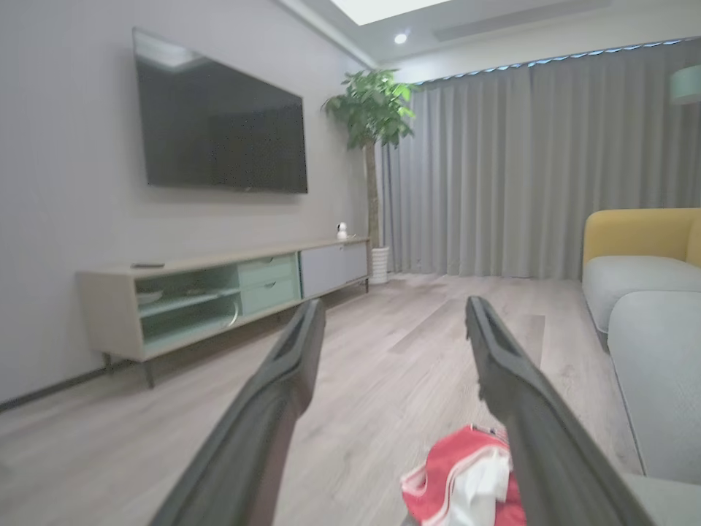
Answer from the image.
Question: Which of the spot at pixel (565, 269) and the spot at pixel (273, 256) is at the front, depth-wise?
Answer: The spot at pixel (273, 256) is closest.

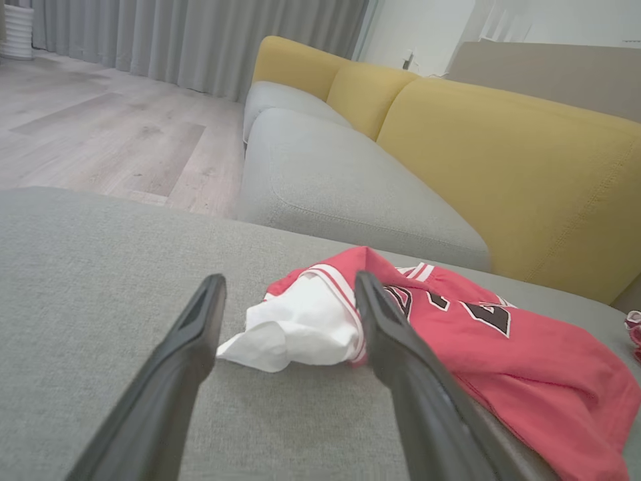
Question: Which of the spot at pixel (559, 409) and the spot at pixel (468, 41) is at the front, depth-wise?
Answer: The spot at pixel (559, 409) is closest.

